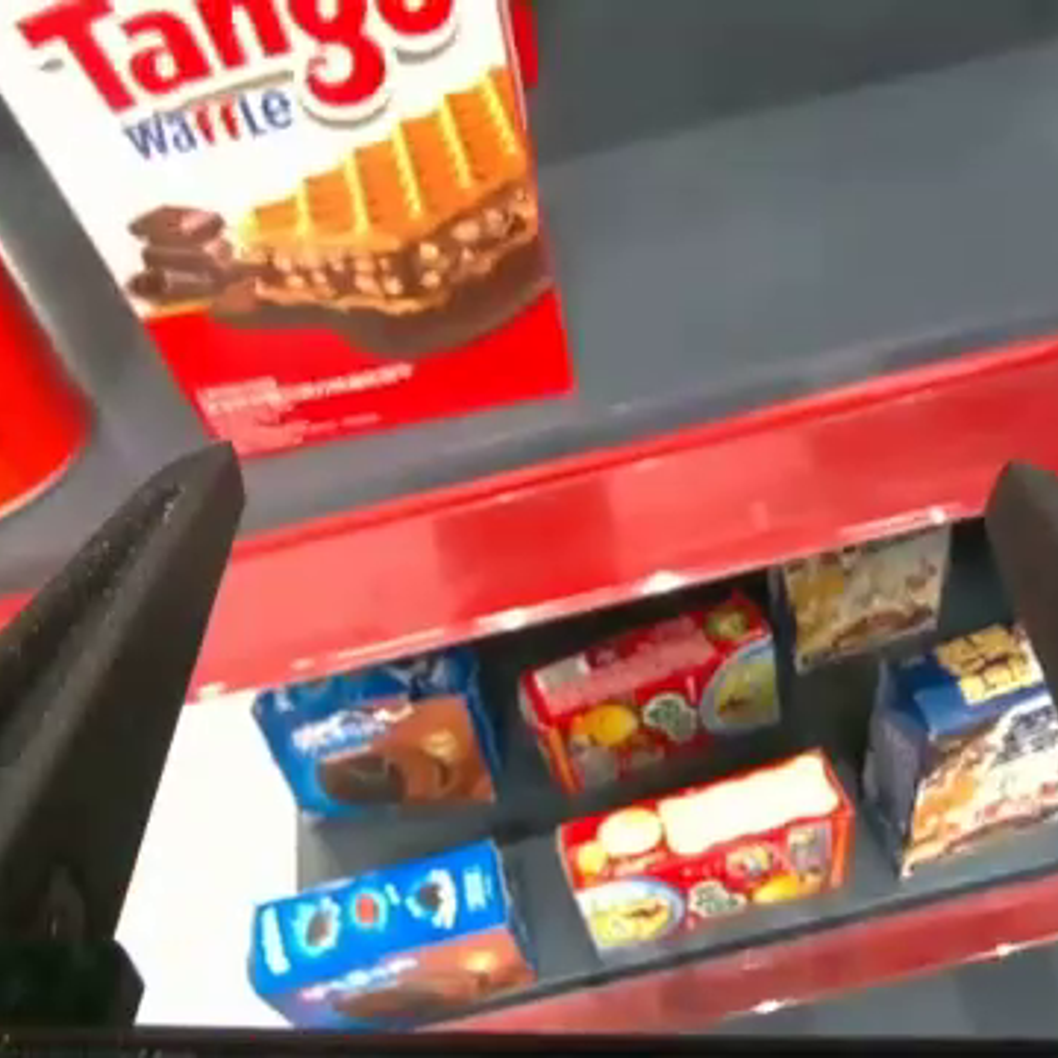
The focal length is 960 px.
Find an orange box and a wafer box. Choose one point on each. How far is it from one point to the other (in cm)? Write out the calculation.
Orange box: pixel (709, 850), depth ≈ 46.1 cm
Wafer box: pixel (280, 136), depth ≈ 18.2 cm
Gap in the image plane ≈ 26.1 cm
Depth gap = 46.1 − 18.2 = 27.9 cm
Distance = √(gap in the image plane² + depth gap²) = √(26.1² + 27.9²) = 38.2 cm
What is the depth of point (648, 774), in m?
0.57
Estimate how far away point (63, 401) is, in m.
0.25
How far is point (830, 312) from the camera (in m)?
0.24
